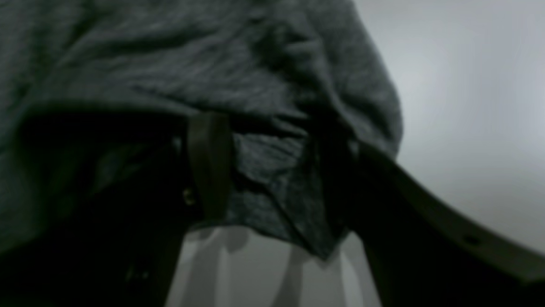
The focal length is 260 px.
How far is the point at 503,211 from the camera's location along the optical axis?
0.098 meters

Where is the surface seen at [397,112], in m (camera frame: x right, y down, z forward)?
(0.049, -0.016, 0.100)

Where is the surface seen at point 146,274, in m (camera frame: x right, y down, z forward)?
(-0.035, 0.034, 0.071)

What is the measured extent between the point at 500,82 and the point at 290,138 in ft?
0.298

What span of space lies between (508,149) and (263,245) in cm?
10.5

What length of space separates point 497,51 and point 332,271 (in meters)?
0.114

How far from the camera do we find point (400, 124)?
10.1 centimetres

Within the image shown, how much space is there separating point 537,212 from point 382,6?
4.08 inches

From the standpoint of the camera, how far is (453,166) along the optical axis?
10.0 cm

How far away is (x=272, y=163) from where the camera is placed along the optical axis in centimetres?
9.6

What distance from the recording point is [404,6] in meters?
0.109

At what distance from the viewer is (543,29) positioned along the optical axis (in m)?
0.106

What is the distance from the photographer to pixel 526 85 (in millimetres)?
104

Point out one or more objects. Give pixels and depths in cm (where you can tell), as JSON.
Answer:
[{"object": "table", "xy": [487, 100], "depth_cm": 10.3}, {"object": "t-shirt", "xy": [161, 45]}]

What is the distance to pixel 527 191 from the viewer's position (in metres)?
0.099

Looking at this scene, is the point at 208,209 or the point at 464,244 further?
the point at 208,209

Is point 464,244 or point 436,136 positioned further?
point 436,136
